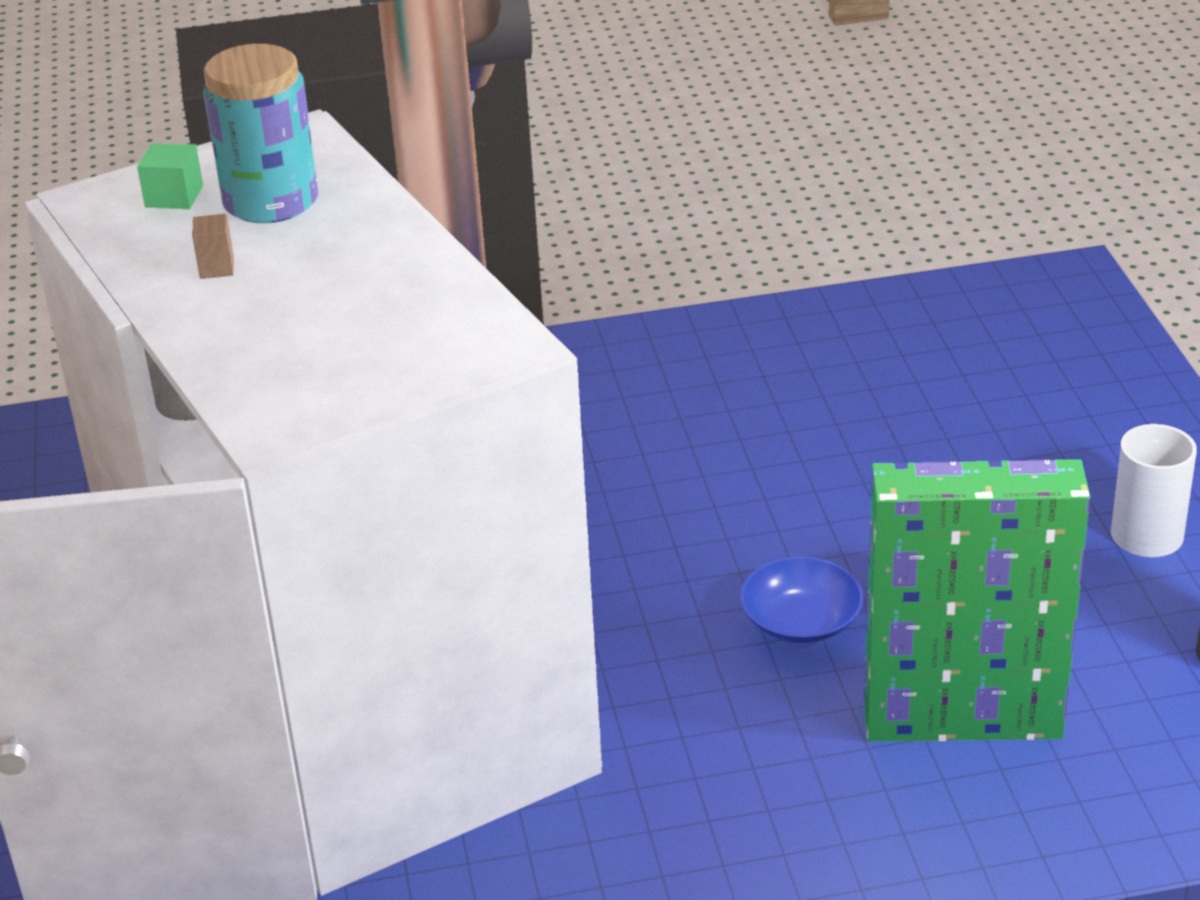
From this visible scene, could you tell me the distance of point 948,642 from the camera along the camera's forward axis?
2.002m

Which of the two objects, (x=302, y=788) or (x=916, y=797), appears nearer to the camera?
(x=302, y=788)

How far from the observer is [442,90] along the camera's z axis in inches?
80.86

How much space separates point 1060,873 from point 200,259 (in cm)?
90.7

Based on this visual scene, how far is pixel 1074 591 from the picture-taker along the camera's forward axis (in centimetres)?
196.3

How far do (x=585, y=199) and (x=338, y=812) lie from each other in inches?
104.14

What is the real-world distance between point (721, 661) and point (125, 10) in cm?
348.4

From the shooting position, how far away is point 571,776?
2046 millimetres

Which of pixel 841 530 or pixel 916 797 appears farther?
pixel 841 530

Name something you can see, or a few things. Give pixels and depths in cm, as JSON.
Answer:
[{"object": "mug", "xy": [1153, 490], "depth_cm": 222.2}, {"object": "jar", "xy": [260, 133], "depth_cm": 192.0}]

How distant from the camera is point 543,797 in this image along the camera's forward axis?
2.041 meters

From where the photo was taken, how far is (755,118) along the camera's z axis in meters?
4.660

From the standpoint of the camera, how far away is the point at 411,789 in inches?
76.68

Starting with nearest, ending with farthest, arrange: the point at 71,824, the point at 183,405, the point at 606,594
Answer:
the point at 71,824, the point at 183,405, the point at 606,594

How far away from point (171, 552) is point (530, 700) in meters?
0.397

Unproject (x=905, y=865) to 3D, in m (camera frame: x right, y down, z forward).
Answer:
(0.267, 0.363, 1.957)

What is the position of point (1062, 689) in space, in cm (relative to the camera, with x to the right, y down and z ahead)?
(41.9, 21.7, 203.3)

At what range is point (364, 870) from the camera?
1.971 metres
